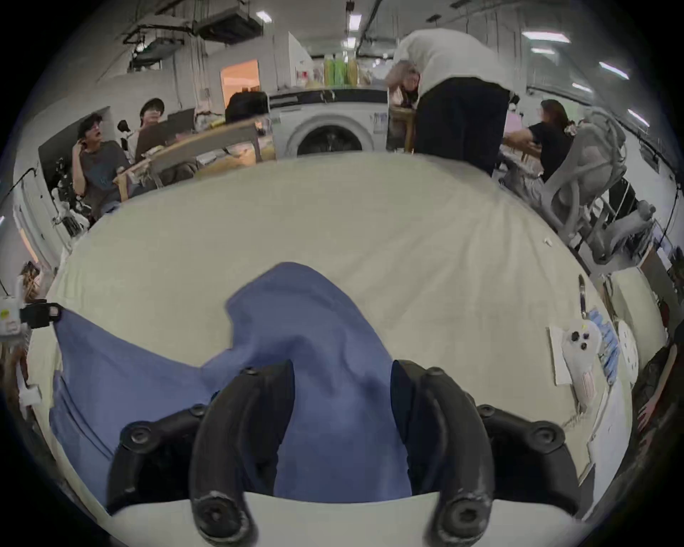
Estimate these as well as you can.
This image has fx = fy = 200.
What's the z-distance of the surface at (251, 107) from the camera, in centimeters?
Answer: About 67.6 centimeters
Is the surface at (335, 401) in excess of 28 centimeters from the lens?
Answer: No
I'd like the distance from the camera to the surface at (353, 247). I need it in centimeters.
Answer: About 27.8 centimeters
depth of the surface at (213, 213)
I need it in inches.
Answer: About 14.8 inches
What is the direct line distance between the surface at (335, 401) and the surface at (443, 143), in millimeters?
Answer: About 916 millimeters
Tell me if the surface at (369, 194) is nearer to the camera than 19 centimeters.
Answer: No
